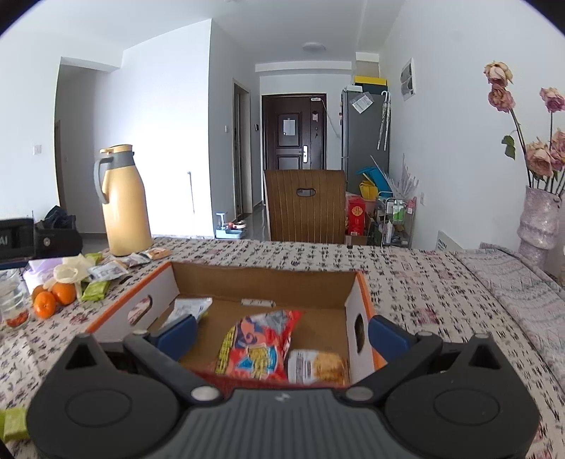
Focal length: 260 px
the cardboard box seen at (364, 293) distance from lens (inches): 13.5
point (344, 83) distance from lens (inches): 155.2
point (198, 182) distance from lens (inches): 109.3
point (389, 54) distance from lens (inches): 86.3
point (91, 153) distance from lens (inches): 110.6
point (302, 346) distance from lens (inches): 13.6
